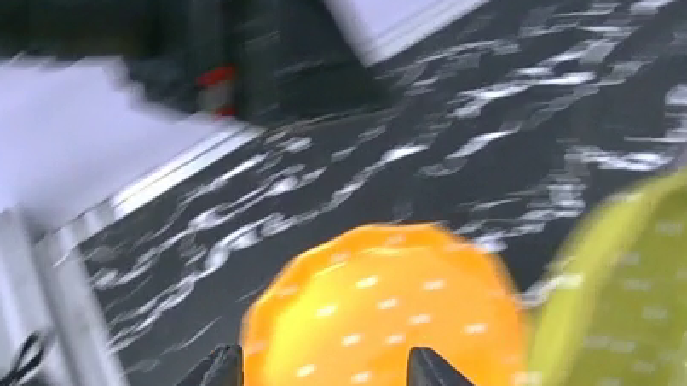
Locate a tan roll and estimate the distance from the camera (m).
I don't see any tan roll in this image.
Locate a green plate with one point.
<640, 313>
